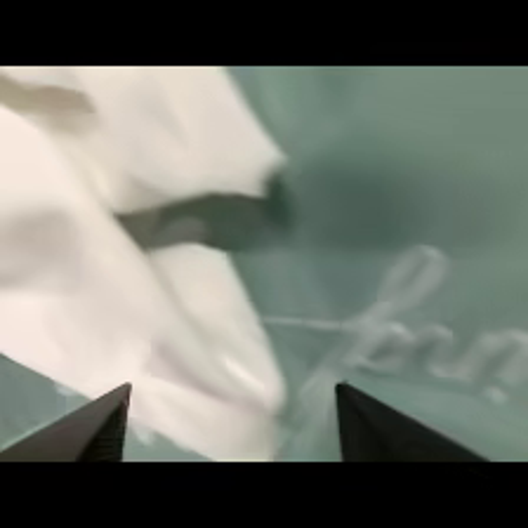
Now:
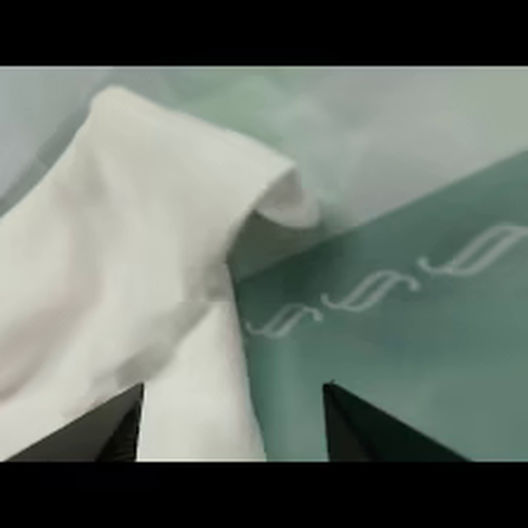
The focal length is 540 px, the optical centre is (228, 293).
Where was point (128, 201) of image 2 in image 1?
out of view
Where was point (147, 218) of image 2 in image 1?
out of view
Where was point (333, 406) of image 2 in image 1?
on the gripper
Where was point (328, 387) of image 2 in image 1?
on the gripper
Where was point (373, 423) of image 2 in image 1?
on the gripper
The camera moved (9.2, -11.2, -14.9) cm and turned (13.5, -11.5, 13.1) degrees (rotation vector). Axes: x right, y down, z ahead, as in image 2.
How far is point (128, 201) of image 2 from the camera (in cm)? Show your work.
Same point in image 1: out of view, so can't triangulate
Estimated depth ~ 22.0 cm
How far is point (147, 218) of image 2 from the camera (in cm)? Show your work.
Same point in image 1: out of view, so can't triangulate
Estimated depth ~ 21.6 cm
